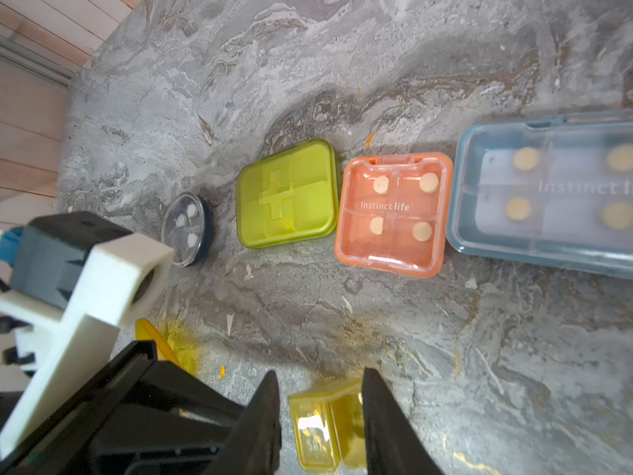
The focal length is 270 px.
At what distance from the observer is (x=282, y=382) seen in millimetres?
218

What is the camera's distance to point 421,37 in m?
0.186

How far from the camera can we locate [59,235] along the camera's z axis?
0.348 feet

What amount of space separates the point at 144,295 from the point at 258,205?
11.7 centimetres

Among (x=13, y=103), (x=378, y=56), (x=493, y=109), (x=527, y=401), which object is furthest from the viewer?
(x=13, y=103)

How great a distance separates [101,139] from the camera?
1.580 feet

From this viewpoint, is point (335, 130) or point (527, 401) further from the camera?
point (335, 130)

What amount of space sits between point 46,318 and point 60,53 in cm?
75.5

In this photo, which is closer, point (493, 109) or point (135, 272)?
point (135, 272)

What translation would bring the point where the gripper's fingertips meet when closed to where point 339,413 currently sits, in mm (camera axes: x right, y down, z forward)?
(11, 55, 74)

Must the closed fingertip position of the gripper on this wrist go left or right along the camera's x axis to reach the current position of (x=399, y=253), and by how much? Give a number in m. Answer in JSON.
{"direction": "right", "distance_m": 0.048}

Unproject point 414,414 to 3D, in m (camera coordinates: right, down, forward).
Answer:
(0.061, 0.102, 0.163)

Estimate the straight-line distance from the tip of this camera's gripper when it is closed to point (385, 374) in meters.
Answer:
0.096

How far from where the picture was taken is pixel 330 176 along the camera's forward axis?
0.625 feet

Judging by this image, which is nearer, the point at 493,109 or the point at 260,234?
the point at 493,109

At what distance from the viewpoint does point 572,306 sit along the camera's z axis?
129mm

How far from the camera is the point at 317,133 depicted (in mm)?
226

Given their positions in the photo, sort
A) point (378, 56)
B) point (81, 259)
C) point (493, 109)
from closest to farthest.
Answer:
1. point (81, 259)
2. point (493, 109)
3. point (378, 56)

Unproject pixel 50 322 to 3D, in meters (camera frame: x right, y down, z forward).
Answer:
(-0.105, 0.031, 0.108)

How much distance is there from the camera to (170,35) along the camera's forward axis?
0.388m

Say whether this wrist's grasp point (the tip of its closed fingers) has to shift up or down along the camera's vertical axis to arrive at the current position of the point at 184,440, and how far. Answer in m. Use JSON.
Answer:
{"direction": "down", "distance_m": 0.036}

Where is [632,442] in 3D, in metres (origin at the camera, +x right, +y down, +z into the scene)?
(0.140, 0.084, 0.115)

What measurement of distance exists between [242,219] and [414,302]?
0.152 metres

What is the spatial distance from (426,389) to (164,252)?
0.163 meters

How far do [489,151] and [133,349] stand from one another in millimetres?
235

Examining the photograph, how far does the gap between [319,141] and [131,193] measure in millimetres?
338

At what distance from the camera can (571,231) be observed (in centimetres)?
11.7
